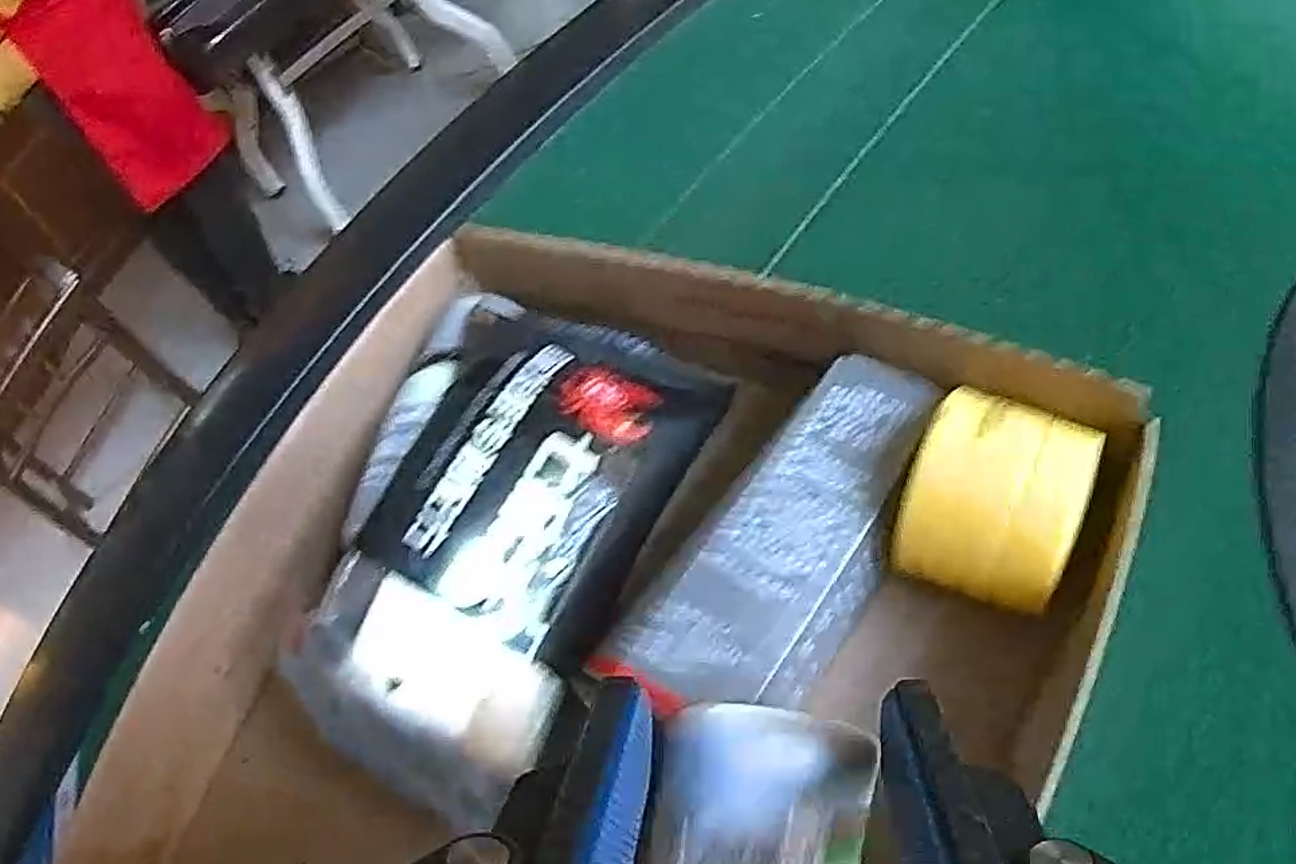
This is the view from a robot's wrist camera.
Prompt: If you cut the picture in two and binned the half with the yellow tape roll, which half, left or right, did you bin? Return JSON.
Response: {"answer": "right"}

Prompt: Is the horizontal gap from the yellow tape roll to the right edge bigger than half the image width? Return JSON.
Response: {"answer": "no"}

